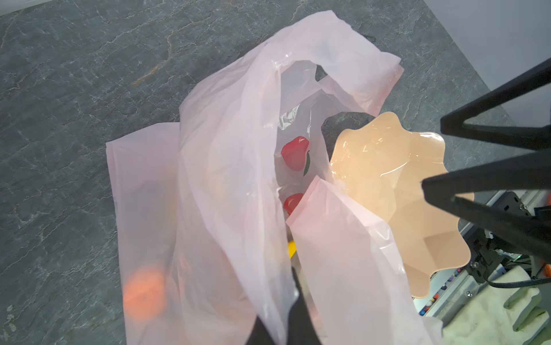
Seen from the camera, of the round orange and the plastic bag the further one is the round orange.
Side to side, the width of the round orange is about 5.4cm.
